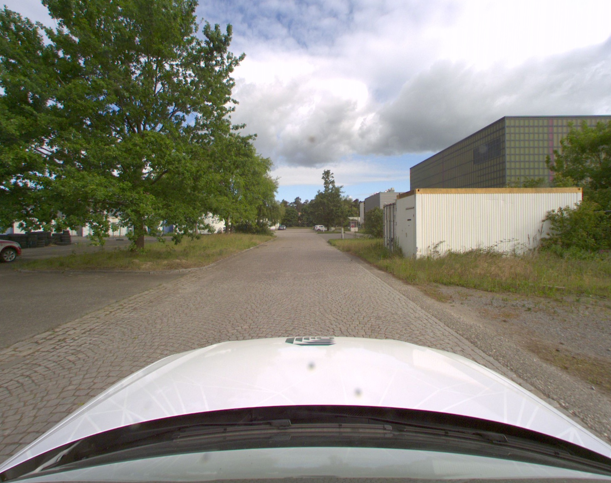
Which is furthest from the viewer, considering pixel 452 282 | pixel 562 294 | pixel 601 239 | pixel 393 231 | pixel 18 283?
pixel 393 231

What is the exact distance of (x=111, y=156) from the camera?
8.38m

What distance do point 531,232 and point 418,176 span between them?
116 ft

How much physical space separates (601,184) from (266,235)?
99.5 feet

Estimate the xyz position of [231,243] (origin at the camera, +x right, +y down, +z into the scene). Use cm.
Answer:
(-520, 10, 2089)

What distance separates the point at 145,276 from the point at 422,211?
9852 mm

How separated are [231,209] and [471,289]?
22818 millimetres

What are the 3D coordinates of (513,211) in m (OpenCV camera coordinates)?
(7.62, -1.08, 10.86)

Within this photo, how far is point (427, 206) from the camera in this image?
10914mm

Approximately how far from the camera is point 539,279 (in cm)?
684

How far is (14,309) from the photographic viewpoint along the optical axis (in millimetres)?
5895

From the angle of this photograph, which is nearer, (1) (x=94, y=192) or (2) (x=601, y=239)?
(1) (x=94, y=192)

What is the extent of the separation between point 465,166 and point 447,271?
27.6 metres

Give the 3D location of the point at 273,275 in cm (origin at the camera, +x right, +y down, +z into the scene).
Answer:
(-106, 107, 979)

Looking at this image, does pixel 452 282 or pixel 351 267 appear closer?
pixel 452 282

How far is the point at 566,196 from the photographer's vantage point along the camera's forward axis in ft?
35.5

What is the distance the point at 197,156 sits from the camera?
36.5ft

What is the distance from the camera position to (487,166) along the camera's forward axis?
27.5 meters

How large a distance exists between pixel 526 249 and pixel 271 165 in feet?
81.8

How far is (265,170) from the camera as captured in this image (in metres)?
32.0

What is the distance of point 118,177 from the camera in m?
11.3

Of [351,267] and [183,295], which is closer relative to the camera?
[183,295]

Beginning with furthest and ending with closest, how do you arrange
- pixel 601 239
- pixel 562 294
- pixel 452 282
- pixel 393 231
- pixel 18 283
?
pixel 393 231
pixel 601 239
pixel 18 283
pixel 452 282
pixel 562 294
